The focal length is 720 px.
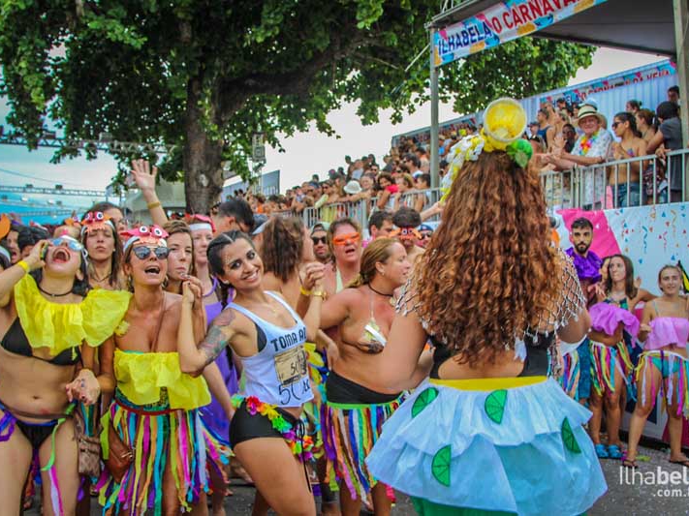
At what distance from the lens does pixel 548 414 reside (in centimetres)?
233

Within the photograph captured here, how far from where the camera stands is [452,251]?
237cm

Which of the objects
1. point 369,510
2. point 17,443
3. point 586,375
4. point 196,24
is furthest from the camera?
point 196,24

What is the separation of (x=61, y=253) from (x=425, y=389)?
235 centimetres

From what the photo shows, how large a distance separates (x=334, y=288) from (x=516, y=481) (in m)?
3.25

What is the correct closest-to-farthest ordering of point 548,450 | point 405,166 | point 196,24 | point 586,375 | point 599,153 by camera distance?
point 548,450
point 586,375
point 599,153
point 405,166
point 196,24

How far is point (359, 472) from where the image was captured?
14.1 ft

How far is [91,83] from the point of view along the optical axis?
652 inches

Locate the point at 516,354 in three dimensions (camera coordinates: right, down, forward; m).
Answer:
(0.58, 0.32, 2.39)

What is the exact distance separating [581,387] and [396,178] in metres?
5.28

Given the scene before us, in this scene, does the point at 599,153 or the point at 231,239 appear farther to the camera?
the point at 599,153

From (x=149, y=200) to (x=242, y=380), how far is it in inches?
82.4

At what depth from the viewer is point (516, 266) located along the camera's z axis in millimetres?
2334

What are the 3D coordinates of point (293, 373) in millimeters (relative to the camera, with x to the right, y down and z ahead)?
(-262, 588, 3649)

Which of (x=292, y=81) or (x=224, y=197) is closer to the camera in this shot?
(x=292, y=81)

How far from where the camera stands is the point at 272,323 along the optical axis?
363 centimetres

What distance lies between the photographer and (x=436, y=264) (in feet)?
7.92

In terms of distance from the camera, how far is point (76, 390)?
147 inches

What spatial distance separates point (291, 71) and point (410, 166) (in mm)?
6016

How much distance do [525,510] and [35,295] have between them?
9.28 feet

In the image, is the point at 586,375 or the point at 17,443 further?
the point at 586,375

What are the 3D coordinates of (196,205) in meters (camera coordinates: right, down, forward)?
(-3.38, -1.19, 16.33)

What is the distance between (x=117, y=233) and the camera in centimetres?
457
